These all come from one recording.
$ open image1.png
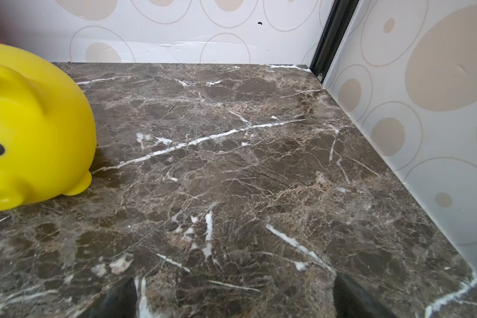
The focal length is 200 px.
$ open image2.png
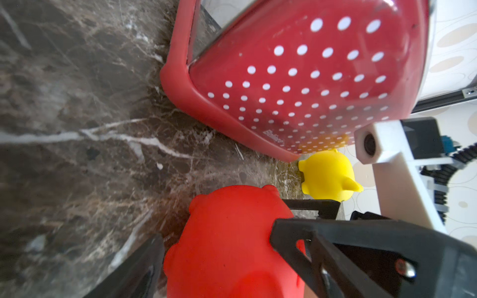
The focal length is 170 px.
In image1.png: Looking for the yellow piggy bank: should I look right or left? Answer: left
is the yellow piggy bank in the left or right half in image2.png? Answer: right
